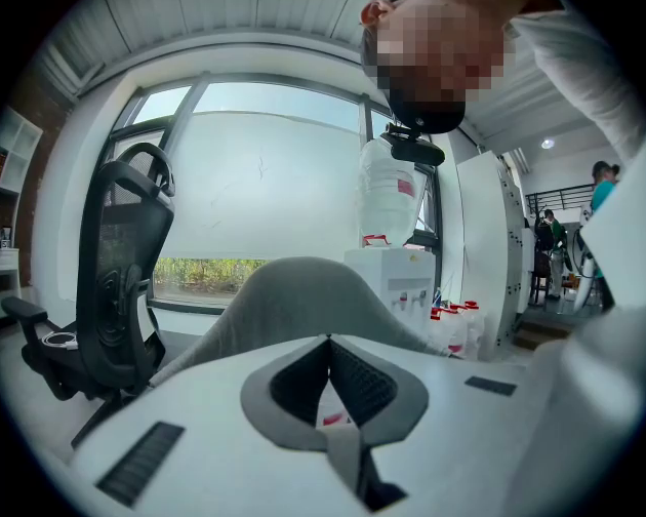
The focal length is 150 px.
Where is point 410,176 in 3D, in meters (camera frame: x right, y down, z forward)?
(0.354, -0.333, 0.533)

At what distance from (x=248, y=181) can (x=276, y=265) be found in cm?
94.2

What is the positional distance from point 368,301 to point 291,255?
0.80 meters

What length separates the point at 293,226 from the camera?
1057 mm

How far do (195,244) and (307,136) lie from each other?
1.17 metres

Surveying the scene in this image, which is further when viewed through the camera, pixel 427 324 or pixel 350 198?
pixel 350 198

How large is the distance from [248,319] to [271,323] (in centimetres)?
4.6

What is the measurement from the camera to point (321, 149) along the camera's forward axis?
1095 mm

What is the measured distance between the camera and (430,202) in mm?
1416

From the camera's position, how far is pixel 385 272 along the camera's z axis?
467 millimetres

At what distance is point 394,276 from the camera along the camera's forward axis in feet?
1.57

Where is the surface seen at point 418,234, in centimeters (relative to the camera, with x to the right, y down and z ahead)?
(91.5, -23.2, 132.2)

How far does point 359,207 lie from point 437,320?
856mm

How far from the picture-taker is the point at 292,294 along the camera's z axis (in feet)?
1.04

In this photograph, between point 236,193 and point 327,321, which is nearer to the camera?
point 327,321

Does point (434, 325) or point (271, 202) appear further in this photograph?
point (271, 202)

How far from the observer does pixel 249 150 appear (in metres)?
0.95

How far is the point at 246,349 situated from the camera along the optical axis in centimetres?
25.3

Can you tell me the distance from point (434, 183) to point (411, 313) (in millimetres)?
1598

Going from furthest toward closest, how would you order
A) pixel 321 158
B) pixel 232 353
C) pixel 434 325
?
pixel 321 158
pixel 434 325
pixel 232 353

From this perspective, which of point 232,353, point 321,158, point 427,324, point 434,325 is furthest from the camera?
point 321,158

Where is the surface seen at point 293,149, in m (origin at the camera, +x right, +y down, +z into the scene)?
(-0.228, -0.842, 1.037)

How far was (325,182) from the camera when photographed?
3.641ft
